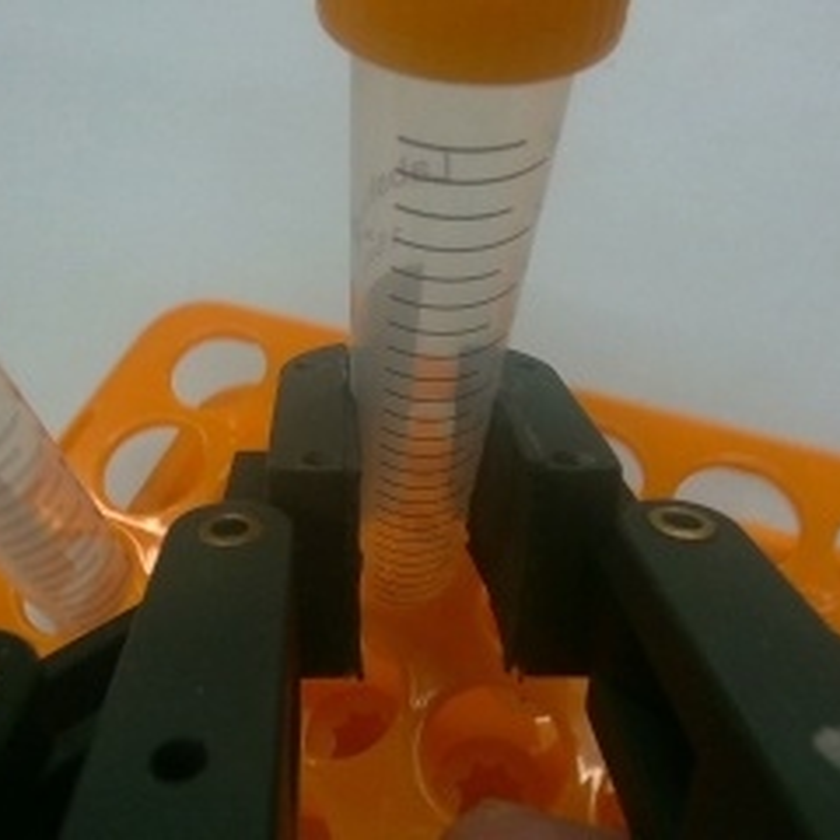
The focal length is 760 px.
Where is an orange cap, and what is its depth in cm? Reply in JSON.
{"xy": [484, 43], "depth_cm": 5.2}
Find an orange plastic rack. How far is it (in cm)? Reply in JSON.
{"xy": [435, 736], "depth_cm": 10.0}
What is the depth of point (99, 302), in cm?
22.6
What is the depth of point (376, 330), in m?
0.077
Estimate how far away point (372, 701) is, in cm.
9.5
